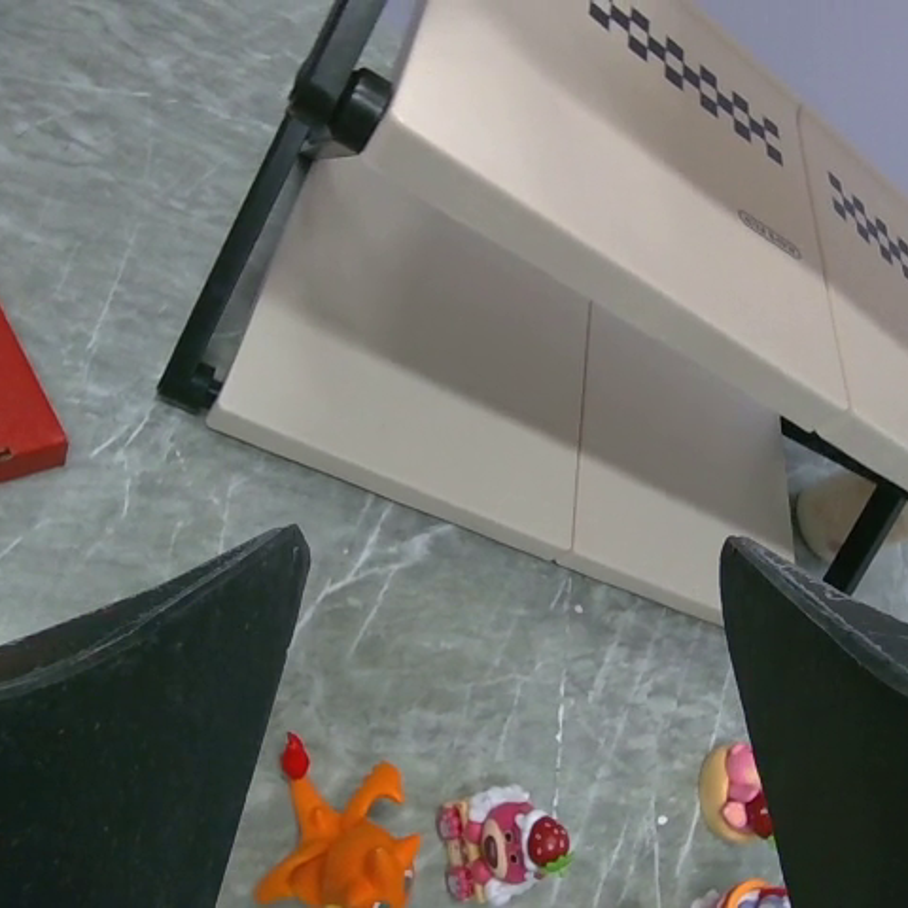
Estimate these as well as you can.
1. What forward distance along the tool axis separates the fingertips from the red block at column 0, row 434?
12.5 centimetres
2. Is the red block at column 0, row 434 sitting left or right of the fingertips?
left
